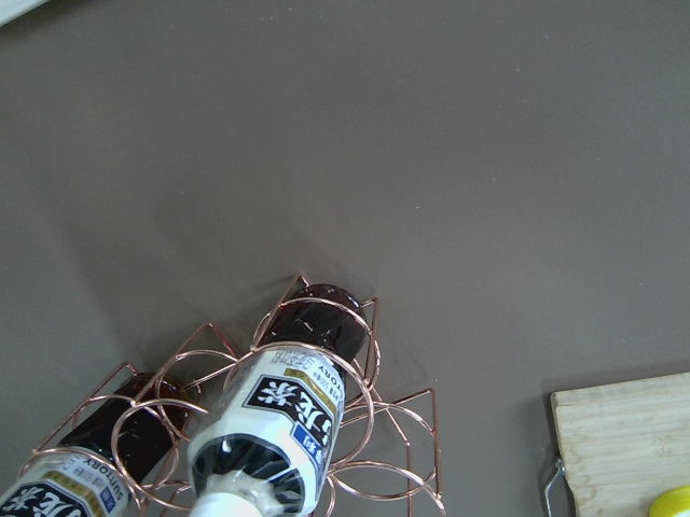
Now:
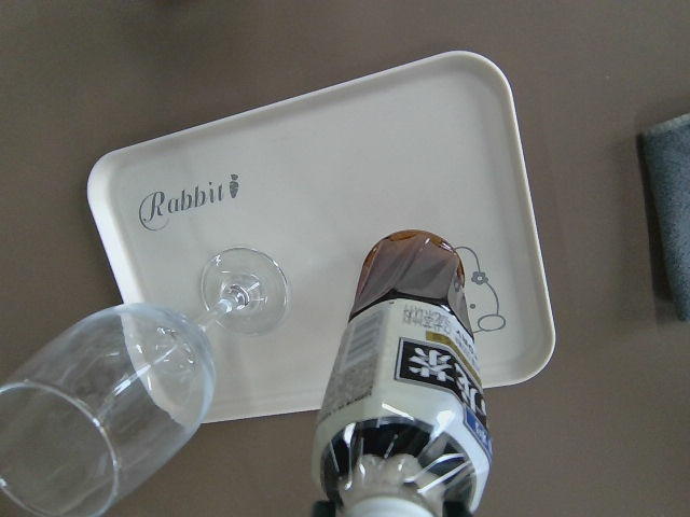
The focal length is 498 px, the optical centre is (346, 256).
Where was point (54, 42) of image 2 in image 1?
out of view
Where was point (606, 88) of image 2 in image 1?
out of view
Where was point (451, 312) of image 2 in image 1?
moved
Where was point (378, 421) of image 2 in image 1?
moved
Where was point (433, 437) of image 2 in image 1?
moved
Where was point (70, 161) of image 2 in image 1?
out of view
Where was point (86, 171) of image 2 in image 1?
out of view
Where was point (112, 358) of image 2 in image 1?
out of view
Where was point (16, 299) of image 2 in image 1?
out of view
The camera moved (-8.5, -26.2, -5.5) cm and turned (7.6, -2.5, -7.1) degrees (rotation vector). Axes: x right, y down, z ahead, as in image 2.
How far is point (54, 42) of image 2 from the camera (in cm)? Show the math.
In image 1: out of view, so can't triangulate
Depth by eye ≈ 36.6 cm
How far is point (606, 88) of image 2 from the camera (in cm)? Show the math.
In image 1: out of view, so can't triangulate
Depth by eye ≈ 29.8 cm
